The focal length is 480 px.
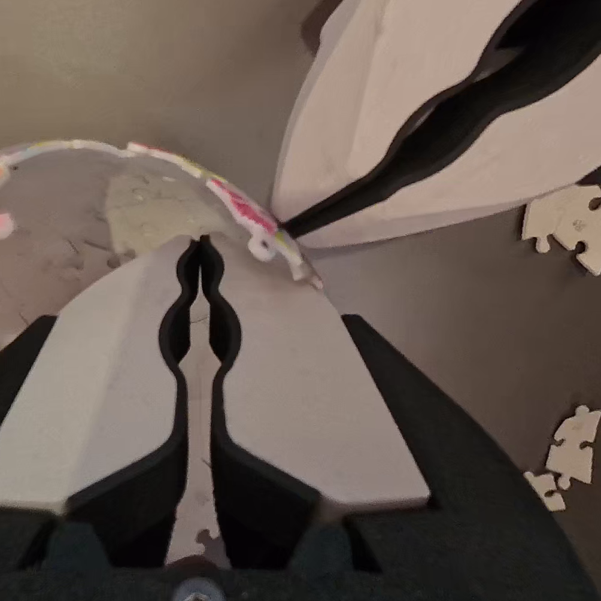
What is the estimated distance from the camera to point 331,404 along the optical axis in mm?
80

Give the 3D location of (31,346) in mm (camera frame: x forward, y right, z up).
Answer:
(80, -49, -9)

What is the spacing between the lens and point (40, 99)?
157mm

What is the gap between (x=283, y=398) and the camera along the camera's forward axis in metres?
0.08

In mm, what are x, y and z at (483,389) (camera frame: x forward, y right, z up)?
(253, 82, -41)

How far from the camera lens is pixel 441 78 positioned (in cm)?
9.0

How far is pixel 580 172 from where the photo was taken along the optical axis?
0.343 feet

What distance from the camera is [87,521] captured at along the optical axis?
0.200 feet

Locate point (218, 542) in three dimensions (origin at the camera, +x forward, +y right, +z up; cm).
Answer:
(23.9, -4.3, -11.8)

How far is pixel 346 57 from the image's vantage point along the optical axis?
3.45 inches

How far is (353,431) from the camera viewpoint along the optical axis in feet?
0.25

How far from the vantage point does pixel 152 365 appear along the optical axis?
0.08m
